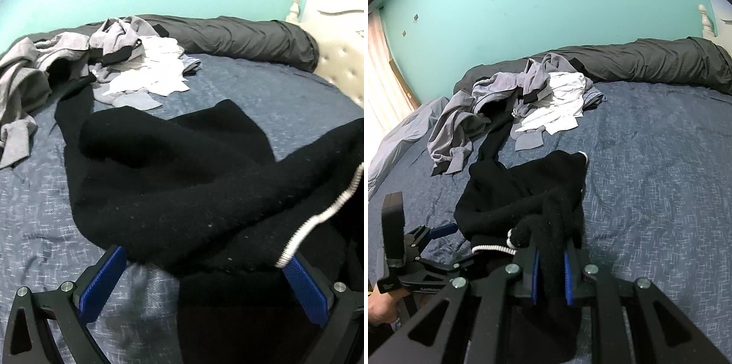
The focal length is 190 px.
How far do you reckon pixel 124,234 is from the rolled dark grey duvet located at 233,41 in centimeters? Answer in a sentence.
In the real scene, pixel 124,234 and the rolled dark grey duvet located at 233,41 are separated by 93 cm, point to point.
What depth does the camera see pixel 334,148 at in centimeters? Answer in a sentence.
The depth of pixel 334,148 is 10 cm.
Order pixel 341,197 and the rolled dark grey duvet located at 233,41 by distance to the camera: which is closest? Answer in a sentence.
For pixel 341,197 versus the rolled dark grey duvet located at 233,41, closer to the camera is pixel 341,197.
